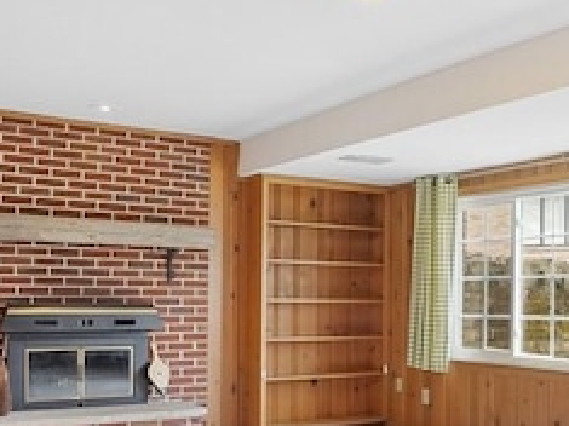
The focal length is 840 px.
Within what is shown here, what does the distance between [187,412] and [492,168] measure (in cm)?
294

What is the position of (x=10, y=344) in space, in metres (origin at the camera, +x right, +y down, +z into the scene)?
(-1.85, 0.93, 6.10)

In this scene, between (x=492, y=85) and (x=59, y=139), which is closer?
(x=492, y=85)

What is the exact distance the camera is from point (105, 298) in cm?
653

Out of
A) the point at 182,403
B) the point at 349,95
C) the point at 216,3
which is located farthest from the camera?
the point at 182,403

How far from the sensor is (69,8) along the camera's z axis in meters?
4.11

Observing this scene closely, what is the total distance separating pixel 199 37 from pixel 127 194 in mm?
2535

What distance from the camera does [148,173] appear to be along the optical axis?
6.85 metres

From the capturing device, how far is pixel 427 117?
193 inches

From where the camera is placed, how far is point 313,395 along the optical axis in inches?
285

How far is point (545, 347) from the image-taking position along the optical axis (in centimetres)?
594

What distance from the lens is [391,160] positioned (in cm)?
624

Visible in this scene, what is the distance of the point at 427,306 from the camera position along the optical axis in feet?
22.3

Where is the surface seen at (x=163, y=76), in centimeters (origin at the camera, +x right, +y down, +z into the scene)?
(-68, -78, 522)

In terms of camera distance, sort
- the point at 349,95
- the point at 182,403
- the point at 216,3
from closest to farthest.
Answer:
the point at 216,3 < the point at 349,95 < the point at 182,403

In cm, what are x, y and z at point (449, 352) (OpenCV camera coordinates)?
(133, 112, 661)

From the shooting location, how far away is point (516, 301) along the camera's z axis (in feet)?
20.5

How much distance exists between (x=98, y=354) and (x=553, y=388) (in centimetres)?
329

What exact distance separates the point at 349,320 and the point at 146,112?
2.61 meters

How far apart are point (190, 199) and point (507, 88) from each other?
10.9ft

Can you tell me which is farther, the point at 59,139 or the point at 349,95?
the point at 59,139

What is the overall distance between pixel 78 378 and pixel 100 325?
0.41 meters

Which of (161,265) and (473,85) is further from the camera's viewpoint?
(161,265)
